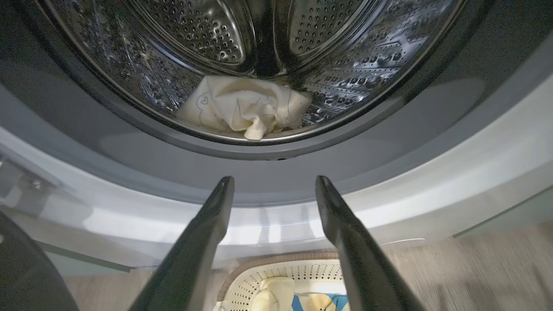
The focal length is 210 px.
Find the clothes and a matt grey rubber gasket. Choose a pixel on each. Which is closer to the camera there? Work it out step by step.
Clothes: pixel (244, 110), depth ≈ 26.2 cm
Matt grey rubber gasket: pixel (65, 112), depth ≈ 13.8 cm
Depths: 13.8 < 26.2
Closer: matt grey rubber gasket
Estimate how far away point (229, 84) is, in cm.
25.1
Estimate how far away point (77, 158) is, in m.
0.149
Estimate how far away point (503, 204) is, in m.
0.203
